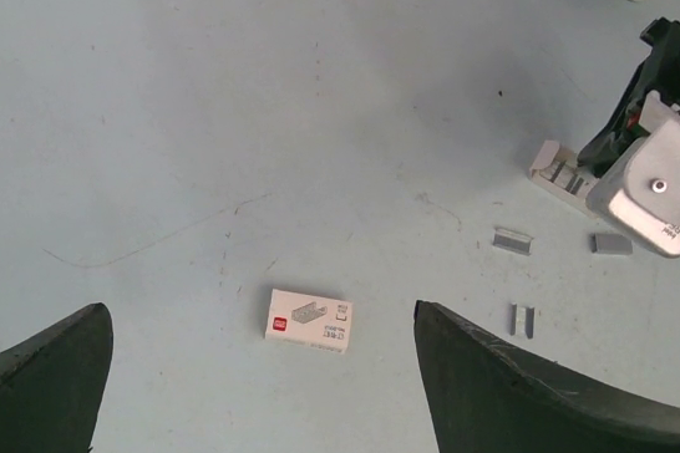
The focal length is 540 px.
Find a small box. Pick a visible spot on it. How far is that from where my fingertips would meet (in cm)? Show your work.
Where the fingertips would meet: pixel (262, 313), depth: about 14.9 cm
Small box: pixel (310, 319), depth: about 35.2 cm
Forward = object depth - fingertip depth = 35.2 - 14.9 = 20.3 cm
Right of the fingertips: about 3.0 cm
Down from the fingertips: about 2.8 cm
Total distance = sqrt(forward^2 + right^2 + down^2) = sqrt(20.3^2 + 3.0^2 + 2.8^2) = 20.7 cm
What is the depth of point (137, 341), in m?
0.361
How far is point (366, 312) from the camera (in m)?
0.370
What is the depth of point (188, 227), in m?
0.386
